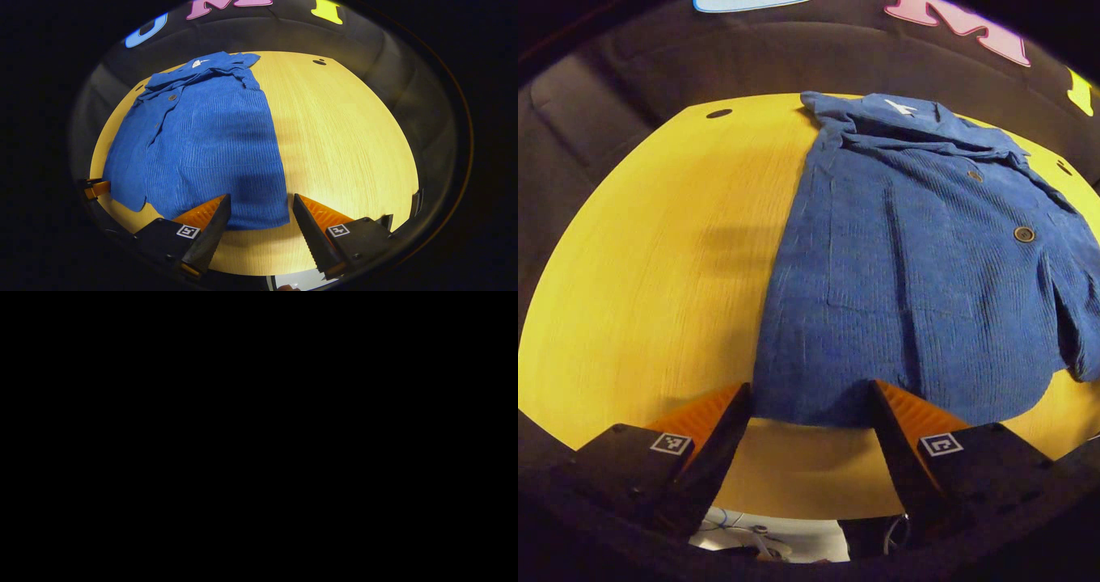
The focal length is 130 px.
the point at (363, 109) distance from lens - 225 millimetres
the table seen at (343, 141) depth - 180 millimetres
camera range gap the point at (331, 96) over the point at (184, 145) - 79 millimetres
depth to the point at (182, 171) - 143 millimetres
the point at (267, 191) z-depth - 138 millimetres
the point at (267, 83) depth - 260 millimetres
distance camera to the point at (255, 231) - 123 millimetres
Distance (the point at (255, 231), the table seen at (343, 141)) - 198 millimetres
